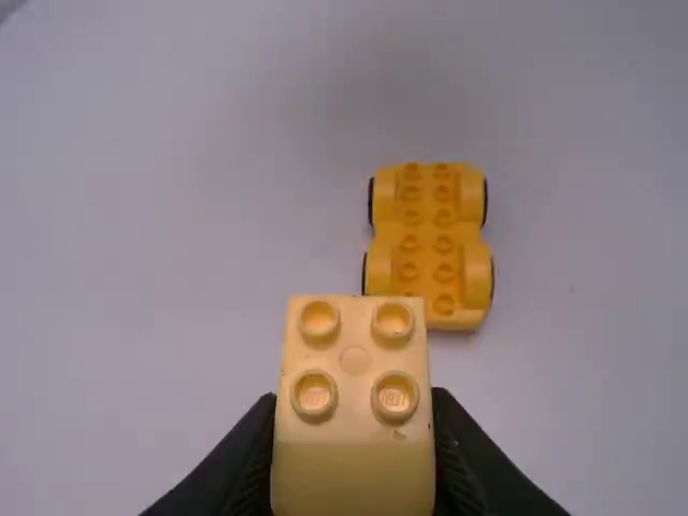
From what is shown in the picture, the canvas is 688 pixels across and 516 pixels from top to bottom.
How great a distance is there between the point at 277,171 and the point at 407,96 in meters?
0.11

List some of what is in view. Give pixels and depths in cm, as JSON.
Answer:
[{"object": "pale yellow block", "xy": [355, 409], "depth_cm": 8.5}]

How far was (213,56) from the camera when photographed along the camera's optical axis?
0.35 metres

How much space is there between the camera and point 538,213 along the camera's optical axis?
0.23 m

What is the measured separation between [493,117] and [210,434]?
24.9 centimetres

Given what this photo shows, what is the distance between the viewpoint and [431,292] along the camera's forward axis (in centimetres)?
18.9

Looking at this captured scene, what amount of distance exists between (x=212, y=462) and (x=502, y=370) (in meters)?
0.15

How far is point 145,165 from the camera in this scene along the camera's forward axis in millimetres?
283

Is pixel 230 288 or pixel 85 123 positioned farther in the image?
pixel 85 123

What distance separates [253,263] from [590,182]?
0.20 meters

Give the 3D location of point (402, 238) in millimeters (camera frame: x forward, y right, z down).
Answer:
(204, 24, -12)

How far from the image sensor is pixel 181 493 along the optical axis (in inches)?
2.18

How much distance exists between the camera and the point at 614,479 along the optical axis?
0.529ft

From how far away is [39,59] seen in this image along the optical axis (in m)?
0.37

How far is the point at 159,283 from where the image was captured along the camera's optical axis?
23.0cm

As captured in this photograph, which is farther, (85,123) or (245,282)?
(85,123)

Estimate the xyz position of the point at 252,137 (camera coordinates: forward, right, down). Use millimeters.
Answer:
(288, -70, -86)

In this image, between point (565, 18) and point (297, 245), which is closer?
point (297, 245)
